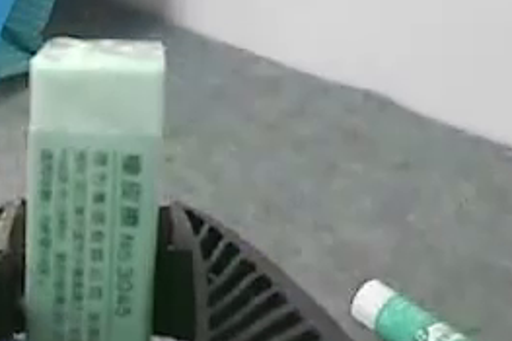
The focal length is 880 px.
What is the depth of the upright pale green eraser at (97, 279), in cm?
11.7
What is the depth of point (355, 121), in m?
0.512
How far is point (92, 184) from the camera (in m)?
0.113
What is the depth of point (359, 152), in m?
0.486
